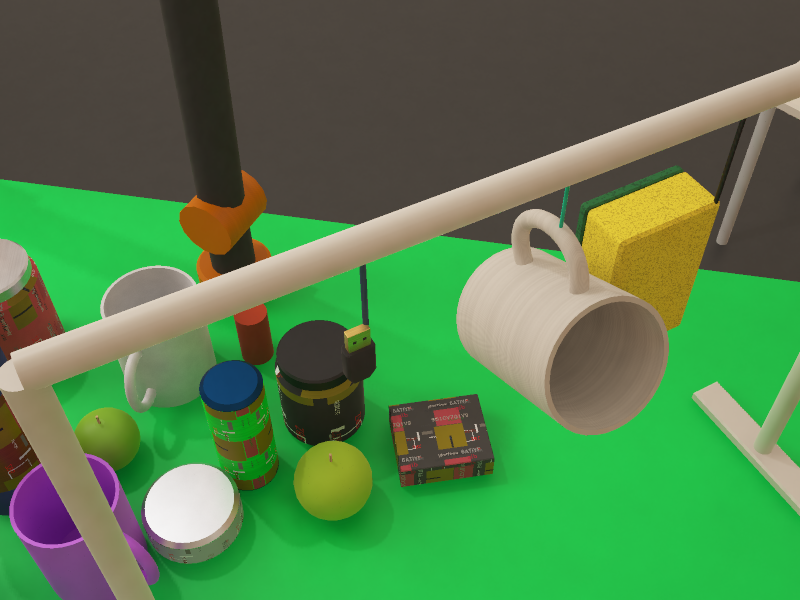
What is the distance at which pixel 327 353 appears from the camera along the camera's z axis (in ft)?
2.702

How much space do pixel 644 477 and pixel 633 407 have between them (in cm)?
39.4

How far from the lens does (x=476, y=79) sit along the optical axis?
9.228ft

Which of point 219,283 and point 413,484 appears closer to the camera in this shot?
point 219,283

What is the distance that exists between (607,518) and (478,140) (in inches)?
74.95

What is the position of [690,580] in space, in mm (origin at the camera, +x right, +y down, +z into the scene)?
(248, 240, 787)

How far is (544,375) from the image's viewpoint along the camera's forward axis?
1.491 feet

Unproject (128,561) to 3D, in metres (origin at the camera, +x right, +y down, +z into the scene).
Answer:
(-0.137, 0.132, 0.465)

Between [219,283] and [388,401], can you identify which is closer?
[219,283]

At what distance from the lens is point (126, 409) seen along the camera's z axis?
0.909 metres

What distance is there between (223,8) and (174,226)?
2.224 m

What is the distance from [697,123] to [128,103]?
253.7cm

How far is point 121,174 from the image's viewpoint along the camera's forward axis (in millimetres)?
2528

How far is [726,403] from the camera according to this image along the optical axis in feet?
2.935

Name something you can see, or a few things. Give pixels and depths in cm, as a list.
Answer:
- sponge (650, 238): 50.7 cm

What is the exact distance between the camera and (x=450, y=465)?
0.834m

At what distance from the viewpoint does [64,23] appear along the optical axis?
9.970 ft

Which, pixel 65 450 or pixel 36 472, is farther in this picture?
pixel 36 472
